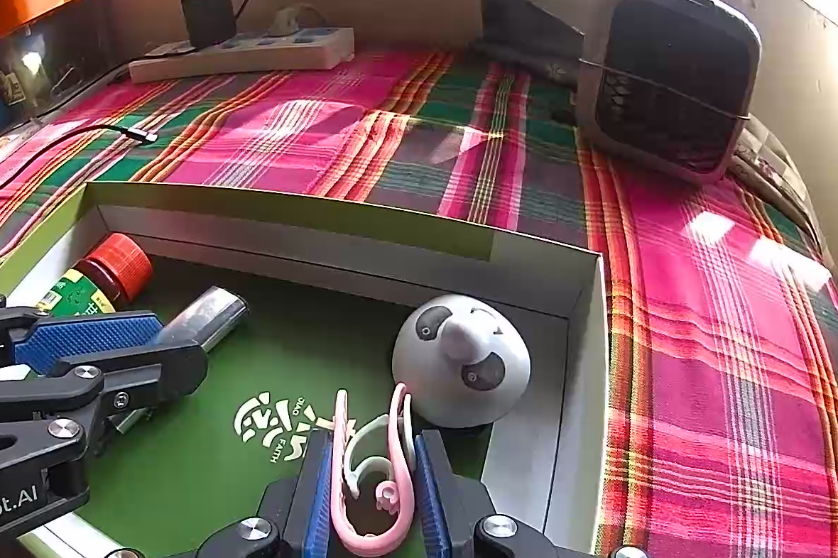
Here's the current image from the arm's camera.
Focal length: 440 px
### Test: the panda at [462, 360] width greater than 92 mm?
No

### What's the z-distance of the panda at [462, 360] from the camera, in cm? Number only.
12.5

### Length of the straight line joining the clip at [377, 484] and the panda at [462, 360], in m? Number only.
0.043

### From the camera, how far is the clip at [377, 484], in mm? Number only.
118

